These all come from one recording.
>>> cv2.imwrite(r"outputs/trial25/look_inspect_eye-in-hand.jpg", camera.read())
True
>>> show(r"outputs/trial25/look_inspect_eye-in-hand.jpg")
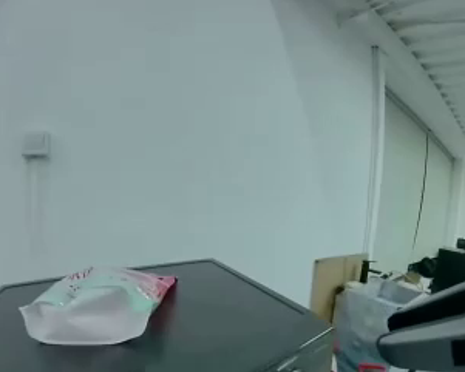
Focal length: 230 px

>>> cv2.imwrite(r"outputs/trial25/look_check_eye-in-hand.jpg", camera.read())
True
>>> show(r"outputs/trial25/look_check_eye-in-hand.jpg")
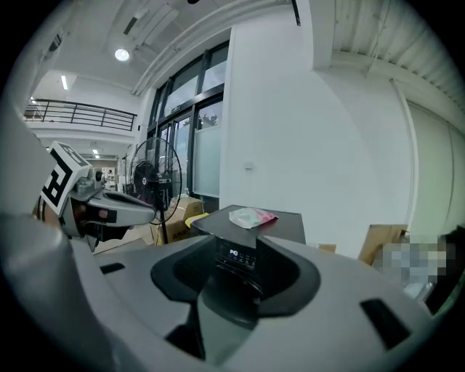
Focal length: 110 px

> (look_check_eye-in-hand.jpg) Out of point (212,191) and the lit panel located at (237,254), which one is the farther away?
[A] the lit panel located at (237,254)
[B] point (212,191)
[B] point (212,191)
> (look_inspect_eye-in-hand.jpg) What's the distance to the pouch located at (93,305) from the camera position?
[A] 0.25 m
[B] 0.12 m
[A] 0.25 m
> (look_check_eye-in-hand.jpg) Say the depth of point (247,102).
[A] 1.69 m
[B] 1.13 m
[B] 1.13 m
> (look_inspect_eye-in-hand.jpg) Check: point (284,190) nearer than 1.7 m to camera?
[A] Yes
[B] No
[A] Yes
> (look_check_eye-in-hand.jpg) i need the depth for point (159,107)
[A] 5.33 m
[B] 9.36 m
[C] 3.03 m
[C] 3.03 m
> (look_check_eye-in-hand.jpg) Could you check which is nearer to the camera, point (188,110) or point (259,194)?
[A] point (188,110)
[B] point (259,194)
[B] point (259,194)
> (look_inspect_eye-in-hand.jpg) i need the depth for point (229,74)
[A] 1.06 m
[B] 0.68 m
[A] 1.06 m
